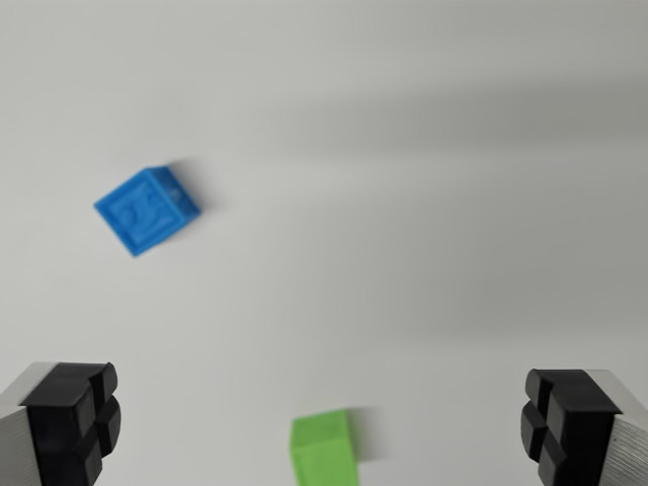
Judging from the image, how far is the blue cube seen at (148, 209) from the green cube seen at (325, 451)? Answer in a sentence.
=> A straight line from the blue cube seen at (148, 209) to the green cube seen at (325, 451) would be 25.6 centimetres long.
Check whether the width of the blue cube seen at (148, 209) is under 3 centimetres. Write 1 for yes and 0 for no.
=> 0
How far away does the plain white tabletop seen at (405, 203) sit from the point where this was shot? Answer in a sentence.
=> The distance from the camera to the plain white tabletop seen at (405, 203) comes out to 46.5 centimetres.
